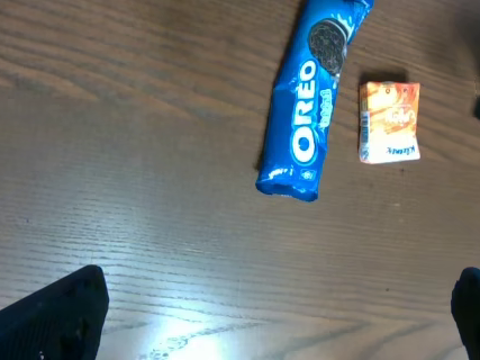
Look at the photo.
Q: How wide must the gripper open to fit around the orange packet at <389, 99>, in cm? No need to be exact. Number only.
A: 5
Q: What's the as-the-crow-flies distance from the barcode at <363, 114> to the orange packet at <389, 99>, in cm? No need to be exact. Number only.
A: 3
